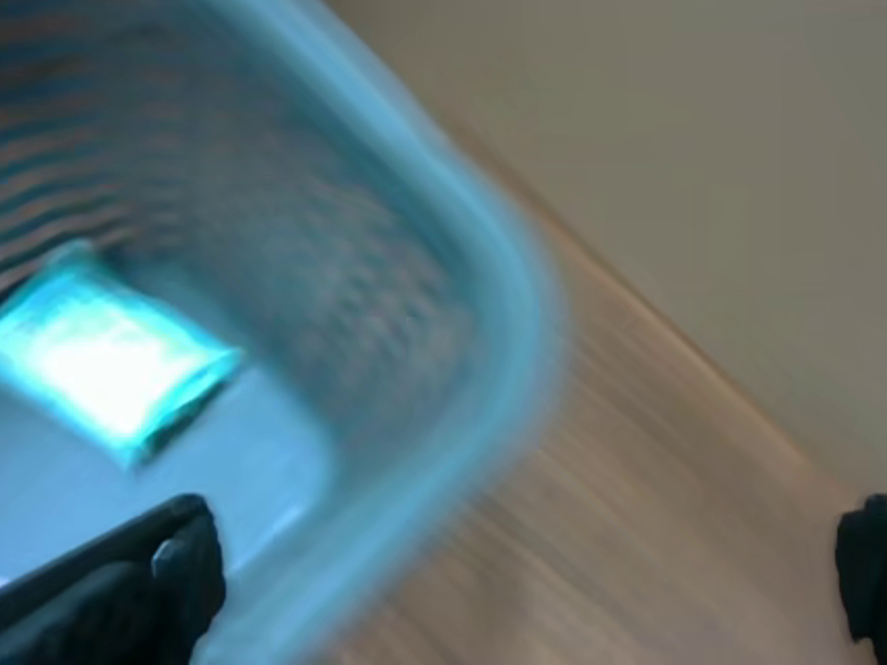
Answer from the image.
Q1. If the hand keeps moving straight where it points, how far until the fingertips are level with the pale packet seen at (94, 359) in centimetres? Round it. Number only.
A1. 25

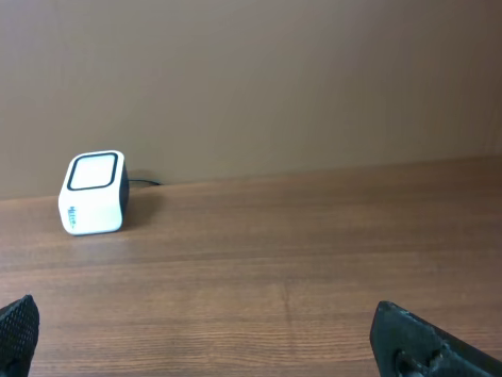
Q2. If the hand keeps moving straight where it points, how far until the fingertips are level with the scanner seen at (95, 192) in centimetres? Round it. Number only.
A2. 38

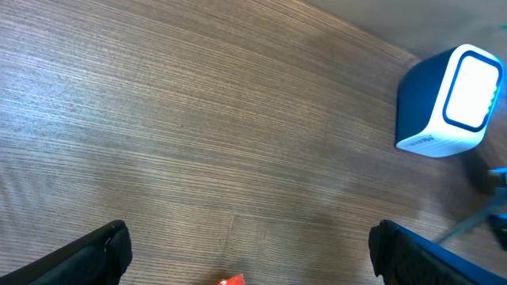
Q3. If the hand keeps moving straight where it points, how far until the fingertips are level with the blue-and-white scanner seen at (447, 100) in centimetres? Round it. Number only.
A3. 21

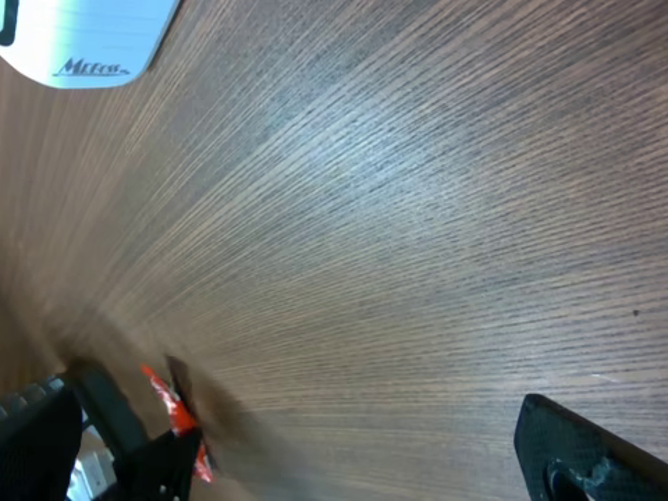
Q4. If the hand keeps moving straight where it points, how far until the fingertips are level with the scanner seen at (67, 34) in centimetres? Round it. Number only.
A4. 14

